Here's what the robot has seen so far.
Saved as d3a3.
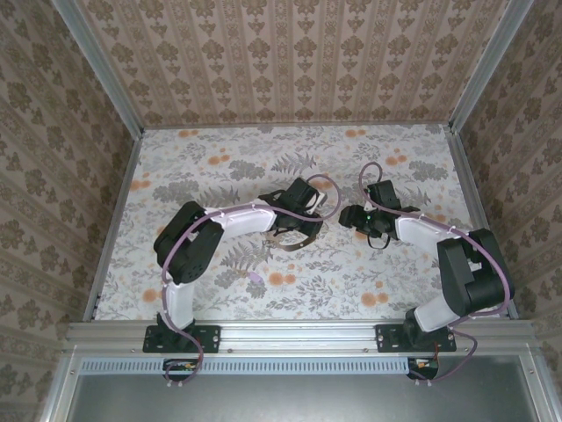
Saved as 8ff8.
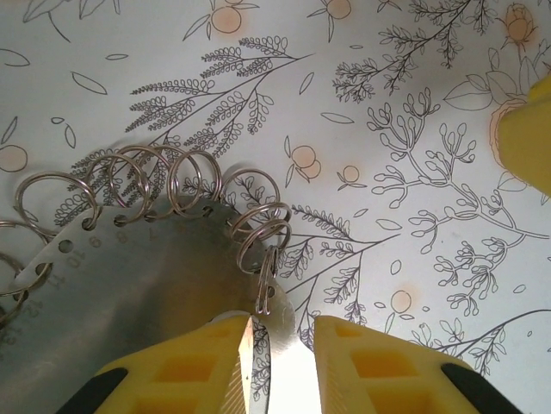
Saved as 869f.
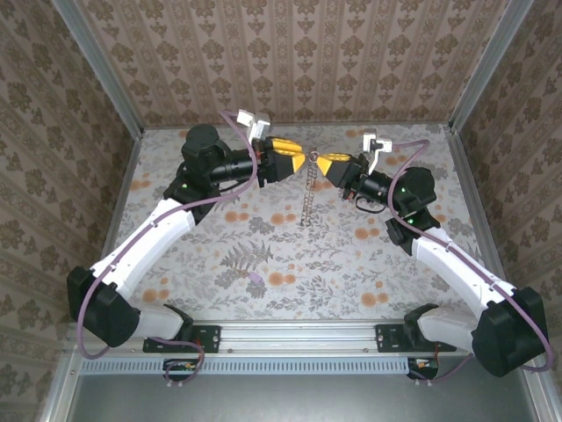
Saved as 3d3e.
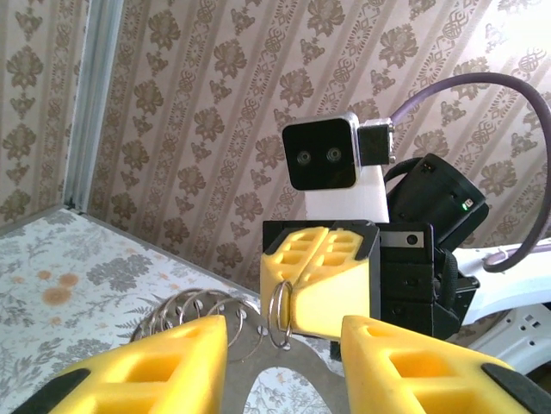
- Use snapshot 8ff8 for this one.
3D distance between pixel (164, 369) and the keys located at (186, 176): 68 millimeters
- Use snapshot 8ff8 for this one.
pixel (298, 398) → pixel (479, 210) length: 108 millimeters
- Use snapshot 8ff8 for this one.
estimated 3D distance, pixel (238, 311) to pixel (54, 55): 109 millimeters
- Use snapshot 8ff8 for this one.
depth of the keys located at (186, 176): 120 millimeters
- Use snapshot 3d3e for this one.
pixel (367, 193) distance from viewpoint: 200 millimeters
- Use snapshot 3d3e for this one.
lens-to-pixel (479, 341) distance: 436 millimeters
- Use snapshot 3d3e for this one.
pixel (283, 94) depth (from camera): 654 millimeters
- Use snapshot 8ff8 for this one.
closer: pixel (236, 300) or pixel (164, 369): pixel (164, 369)
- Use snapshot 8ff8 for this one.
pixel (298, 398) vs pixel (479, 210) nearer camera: pixel (298, 398)
